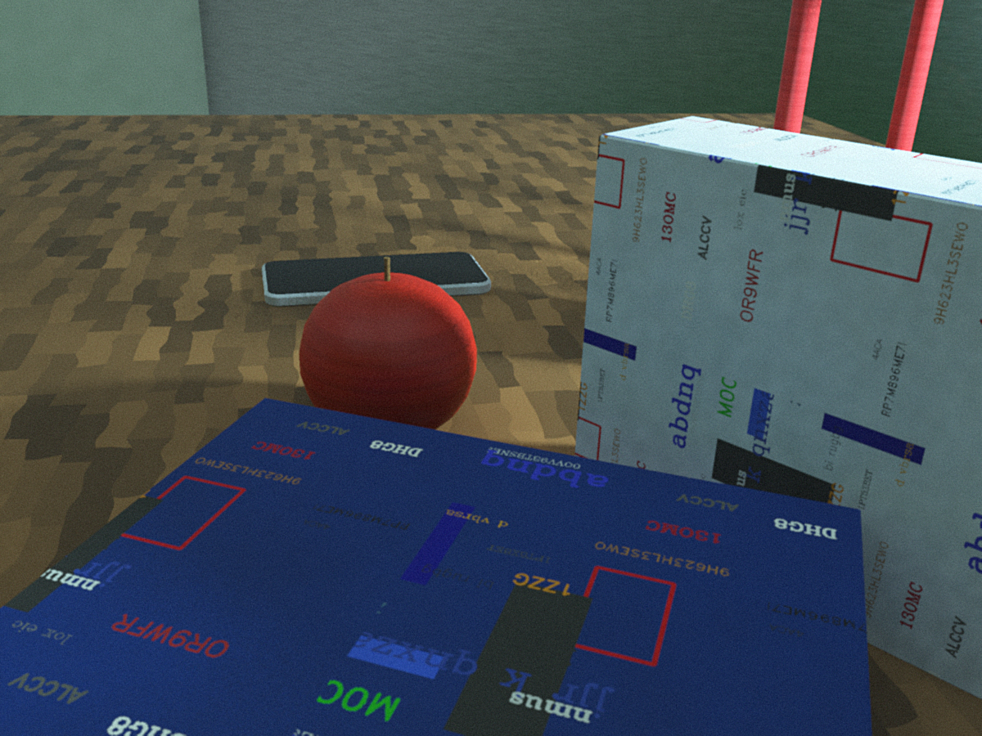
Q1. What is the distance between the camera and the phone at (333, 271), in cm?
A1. approximately 60.8 centimetres

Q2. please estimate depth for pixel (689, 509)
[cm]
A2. approximately 28.2 centimetres

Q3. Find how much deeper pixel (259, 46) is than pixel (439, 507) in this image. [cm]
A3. approximately 332.0 centimetres

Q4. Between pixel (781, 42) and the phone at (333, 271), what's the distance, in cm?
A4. approximately 235.4 centimetres

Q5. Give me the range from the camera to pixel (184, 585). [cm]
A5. approximately 24.3 centimetres

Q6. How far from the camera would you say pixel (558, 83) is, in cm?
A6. approximately 300.3 centimetres

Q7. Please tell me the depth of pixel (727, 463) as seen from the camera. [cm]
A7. approximately 32.7 centimetres

